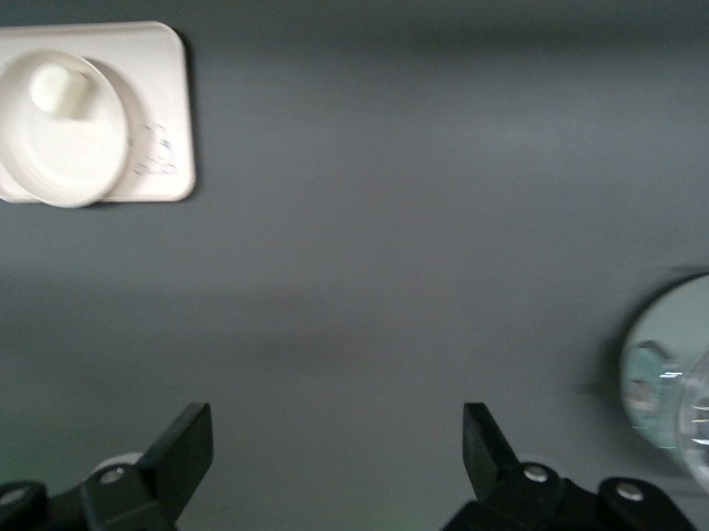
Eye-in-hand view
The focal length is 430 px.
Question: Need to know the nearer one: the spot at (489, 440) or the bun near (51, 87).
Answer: It's the spot at (489, 440).

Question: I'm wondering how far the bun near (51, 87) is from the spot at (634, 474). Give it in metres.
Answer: Best guess: 0.924 m.

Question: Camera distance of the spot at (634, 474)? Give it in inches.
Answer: Approximately 23.2 in.

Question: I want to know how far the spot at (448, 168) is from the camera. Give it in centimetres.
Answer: 53.5 cm from the camera.

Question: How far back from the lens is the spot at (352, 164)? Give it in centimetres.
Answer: 54.6 cm from the camera.

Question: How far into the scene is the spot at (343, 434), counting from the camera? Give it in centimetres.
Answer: Looks like 62.4 cm.

